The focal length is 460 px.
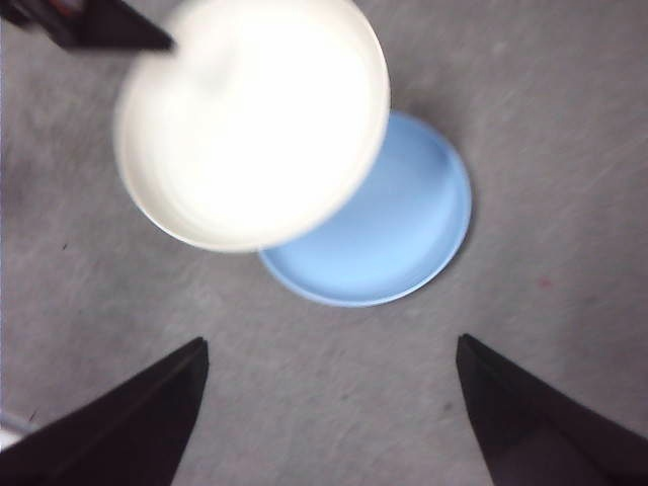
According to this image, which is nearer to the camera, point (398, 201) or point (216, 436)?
point (216, 436)

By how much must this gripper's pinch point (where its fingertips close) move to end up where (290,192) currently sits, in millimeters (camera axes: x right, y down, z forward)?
(-29, -62, 182)

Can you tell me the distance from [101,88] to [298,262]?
33.6cm

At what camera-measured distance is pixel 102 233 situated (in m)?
0.46

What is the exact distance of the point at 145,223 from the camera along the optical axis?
0.46m

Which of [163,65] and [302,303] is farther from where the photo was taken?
[302,303]

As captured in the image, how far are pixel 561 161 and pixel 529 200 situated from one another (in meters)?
0.06

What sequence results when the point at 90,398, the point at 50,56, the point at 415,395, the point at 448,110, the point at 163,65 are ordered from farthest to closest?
the point at 50,56 > the point at 448,110 > the point at 90,398 > the point at 415,395 > the point at 163,65

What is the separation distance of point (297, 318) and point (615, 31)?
0.47 m

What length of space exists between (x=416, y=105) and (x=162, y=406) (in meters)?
0.45

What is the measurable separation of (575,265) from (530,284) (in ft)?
0.14

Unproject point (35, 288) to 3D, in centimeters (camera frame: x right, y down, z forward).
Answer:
(-28.6, 4.5, 44.3)

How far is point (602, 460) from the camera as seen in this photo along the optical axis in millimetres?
68

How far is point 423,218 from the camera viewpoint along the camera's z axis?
1.403 feet

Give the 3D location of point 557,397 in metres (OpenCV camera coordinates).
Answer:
(0.043, 0.030, 0.088)

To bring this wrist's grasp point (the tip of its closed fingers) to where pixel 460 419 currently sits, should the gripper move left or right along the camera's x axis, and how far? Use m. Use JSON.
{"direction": "right", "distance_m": 0.099}

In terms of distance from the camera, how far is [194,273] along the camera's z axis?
0.43 m

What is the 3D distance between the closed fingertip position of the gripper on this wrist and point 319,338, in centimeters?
27.7

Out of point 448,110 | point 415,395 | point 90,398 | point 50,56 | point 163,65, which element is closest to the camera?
point 163,65

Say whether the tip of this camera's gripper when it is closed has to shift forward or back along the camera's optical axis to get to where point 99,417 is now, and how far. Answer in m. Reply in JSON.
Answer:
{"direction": "back", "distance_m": 0.042}

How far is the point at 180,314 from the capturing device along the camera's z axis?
417mm

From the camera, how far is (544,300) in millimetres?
389

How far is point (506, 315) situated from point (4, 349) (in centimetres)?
45.2

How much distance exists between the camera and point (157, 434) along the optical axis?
0.09 meters

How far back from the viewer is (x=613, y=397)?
0.35 meters

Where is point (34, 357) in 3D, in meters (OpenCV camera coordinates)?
(-0.269, 0.105, 0.414)

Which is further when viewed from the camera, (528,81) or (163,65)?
(528,81)
